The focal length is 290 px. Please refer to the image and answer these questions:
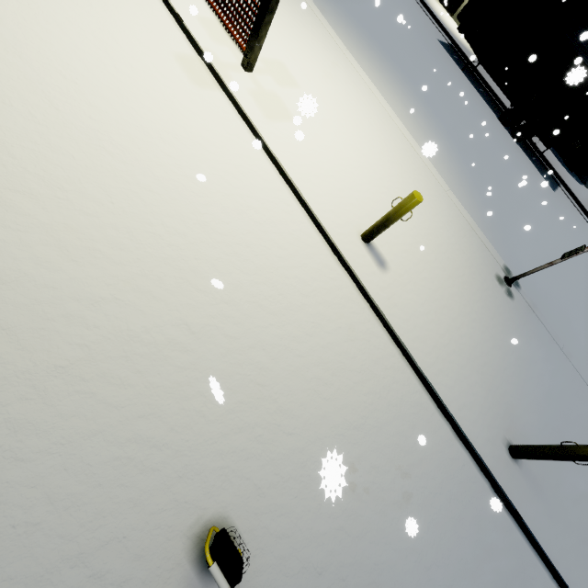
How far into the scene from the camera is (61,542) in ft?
6.97

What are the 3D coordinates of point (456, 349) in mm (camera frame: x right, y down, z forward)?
(2885, 989, 5230)

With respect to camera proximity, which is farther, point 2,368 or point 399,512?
point 399,512

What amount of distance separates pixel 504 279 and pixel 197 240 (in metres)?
7.58

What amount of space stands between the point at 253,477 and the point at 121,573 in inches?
46.1

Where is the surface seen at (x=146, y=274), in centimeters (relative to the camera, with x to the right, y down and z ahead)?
(-161, -22, 321)

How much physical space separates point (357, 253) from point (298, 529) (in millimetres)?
3768

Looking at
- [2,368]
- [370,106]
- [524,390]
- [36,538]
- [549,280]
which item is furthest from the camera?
[549,280]

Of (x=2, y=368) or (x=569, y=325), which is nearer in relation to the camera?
(x=2, y=368)

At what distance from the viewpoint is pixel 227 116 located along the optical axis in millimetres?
4941

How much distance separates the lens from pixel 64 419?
7.89ft

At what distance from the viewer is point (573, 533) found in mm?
4805

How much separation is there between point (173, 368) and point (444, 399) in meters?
3.97

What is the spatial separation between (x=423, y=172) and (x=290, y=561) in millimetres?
8255

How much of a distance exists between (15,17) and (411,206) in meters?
5.70

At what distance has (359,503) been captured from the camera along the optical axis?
335 cm

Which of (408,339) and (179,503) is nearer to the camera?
(179,503)

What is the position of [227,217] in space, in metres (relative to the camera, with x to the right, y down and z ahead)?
(-0.92, -1.06, 4.07)

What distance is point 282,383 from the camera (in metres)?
3.47

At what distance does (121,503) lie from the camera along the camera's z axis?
237 cm

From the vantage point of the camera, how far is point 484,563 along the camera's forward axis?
3873 mm

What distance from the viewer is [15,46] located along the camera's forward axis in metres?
3.53

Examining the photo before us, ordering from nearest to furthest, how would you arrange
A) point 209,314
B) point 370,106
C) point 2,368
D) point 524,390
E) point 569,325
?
1. point 2,368
2. point 209,314
3. point 524,390
4. point 370,106
5. point 569,325
